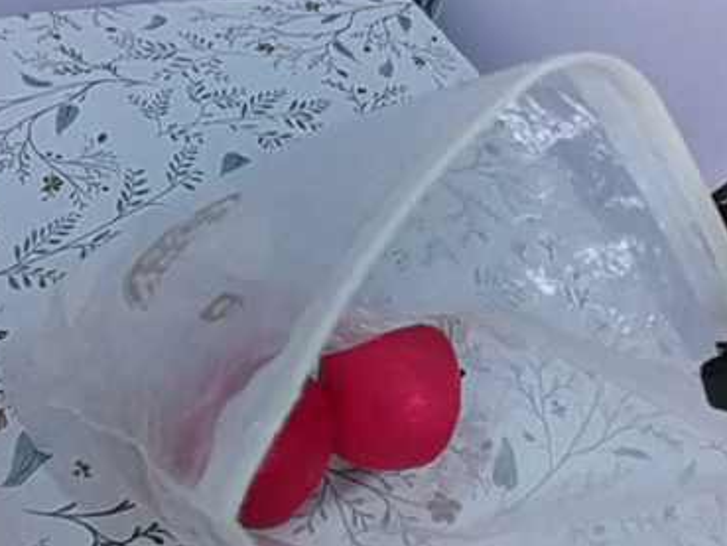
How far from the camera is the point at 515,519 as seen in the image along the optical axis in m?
0.345

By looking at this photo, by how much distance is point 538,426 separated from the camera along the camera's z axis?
38.8 centimetres

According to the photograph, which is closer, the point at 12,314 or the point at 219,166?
the point at 12,314

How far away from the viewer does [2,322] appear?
312 mm

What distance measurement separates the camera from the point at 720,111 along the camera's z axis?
477mm

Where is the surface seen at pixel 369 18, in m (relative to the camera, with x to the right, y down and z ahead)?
(0.006, -0.237, 0.599)

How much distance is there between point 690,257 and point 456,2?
2.004 feet

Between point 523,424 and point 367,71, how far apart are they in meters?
0.314

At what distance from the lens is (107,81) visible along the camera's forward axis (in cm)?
43.7

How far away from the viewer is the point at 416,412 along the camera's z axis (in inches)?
11.28

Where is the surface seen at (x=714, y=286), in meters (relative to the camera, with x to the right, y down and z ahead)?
(0.076, 0.003, 0.132)

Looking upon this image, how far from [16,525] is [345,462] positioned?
0.165 meters

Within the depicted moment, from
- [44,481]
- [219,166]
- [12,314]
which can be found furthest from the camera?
[219,166]

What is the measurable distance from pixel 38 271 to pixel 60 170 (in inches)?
2.98

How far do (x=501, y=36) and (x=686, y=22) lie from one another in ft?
0.675

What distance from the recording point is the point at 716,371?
0.124 m

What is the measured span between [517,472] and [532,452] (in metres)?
0.018

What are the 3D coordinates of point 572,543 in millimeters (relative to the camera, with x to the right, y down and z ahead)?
(119, 152, 347)

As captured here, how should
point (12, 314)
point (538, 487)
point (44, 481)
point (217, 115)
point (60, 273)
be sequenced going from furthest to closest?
point (217, 115)
point (538, 487)
point (60, 273)
point (12, 314)
point (44, 481)

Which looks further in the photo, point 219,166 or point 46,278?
point 219,166

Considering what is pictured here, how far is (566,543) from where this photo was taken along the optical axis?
0.345 m

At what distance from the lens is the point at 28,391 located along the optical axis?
0.282 m
